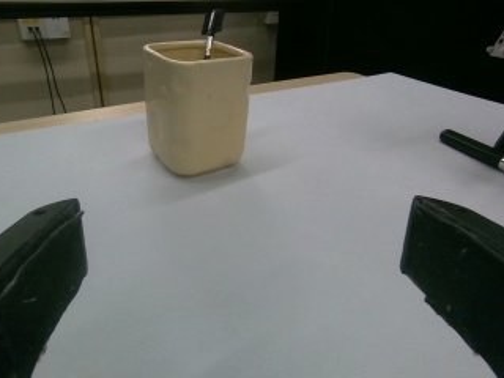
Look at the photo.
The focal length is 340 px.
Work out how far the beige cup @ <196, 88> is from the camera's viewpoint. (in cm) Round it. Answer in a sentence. Looking through the camera, the beige cup @ <196, 88> is about 28 centimetres away.
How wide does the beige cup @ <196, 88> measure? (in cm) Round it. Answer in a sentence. The beige cup @ <196, 88> is approximately 9 centimetres in width.
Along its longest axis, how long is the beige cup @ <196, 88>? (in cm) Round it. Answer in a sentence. Measured end to end, the beige cup @ <196, 88> is approximately 13 centimetres.
